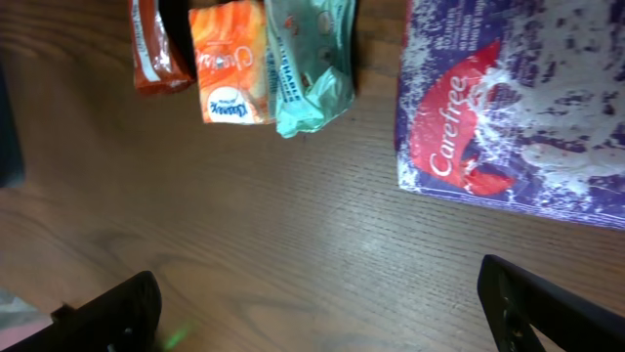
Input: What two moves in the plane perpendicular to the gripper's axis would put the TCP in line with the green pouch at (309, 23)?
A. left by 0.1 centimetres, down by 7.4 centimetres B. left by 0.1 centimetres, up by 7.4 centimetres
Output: B
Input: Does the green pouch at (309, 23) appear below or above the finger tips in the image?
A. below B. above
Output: B
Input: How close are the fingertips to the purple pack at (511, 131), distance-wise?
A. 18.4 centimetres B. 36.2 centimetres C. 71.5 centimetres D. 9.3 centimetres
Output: D
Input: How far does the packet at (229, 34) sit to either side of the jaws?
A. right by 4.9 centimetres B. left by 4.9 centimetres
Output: B
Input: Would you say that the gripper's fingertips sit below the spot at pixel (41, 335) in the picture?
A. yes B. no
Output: B
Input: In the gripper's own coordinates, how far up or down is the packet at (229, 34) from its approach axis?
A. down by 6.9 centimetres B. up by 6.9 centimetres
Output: B
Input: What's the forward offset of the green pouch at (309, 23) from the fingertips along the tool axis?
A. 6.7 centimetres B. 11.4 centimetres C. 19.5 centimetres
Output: B
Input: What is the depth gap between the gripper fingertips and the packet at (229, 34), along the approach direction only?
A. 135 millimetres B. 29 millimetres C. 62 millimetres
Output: A
